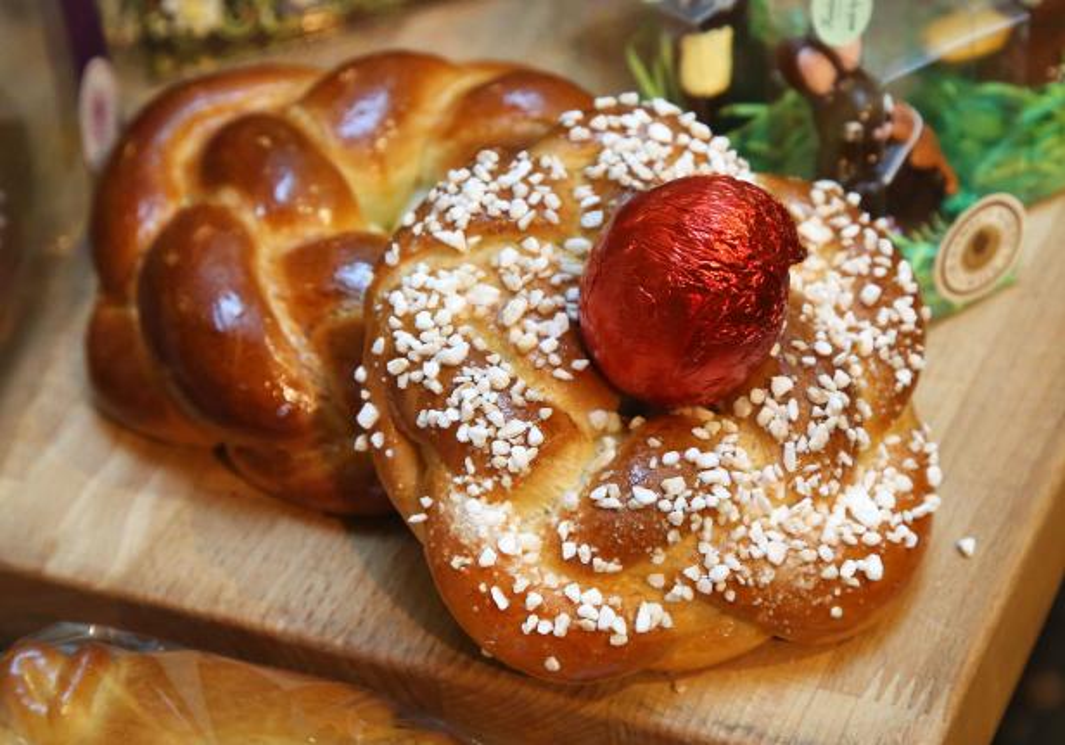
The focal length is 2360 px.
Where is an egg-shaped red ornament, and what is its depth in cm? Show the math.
Position in the image: (688, 289)
Opposite edges: (621, 389), (756, 187)
Size in the image = sqrt((756 - 621)**2 + (389 - 187)**2) = 243 px
Actual size ~ 5.5 cm
Depth = focal length * actual size / size in the image = 2360 * 5.5 / 243 = 53.4 cm
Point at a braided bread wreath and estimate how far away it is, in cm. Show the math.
Position in the image: (664, 483)
Opposite edges: (379, 275), (908, 571)
Size in the image = sqrt((908 - 379)**2 + (571 - 275)**2) = 606 px
Actual size ~ 14.3 cm
Depth = focal length * actual size / size in the image = 2360 * 14.3 / 606 = 55.7 cm
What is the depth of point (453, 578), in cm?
54.8
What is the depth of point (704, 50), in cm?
65.3
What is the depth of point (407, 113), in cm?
63.9
